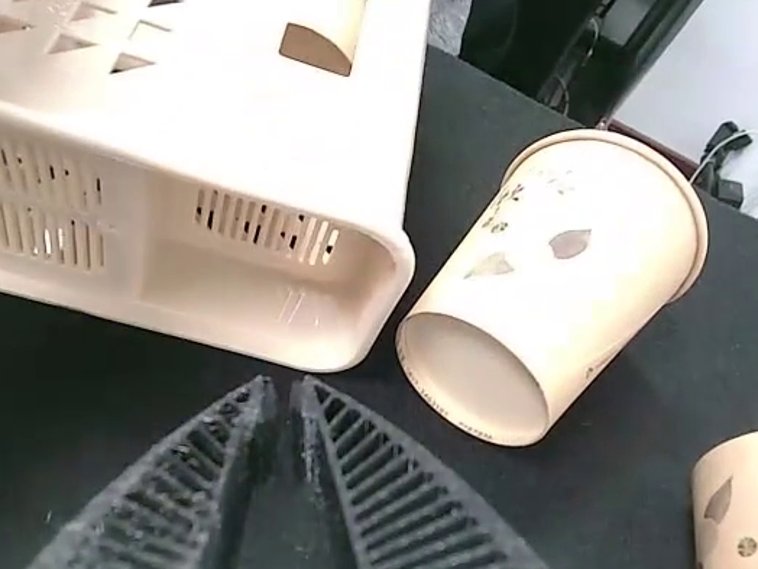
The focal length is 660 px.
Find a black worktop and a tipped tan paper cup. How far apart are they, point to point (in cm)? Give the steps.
Black worktop: at (3, 395), depth ≈ 18.7 cm
Tipped tan paper cup: at (556, 307), depth ≈ 18.7 cm
Difference in the image plane ≈ 15.8 cm
Depth difference = 18.7 - 18.7 = 0.0 cm
Total distance = √(difference in the image plane² + depth difference²) = √(15.8² + 0.0²) = 15.8 cm
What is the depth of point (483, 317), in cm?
18.5
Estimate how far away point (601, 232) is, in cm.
19.5
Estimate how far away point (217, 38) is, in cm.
18.1
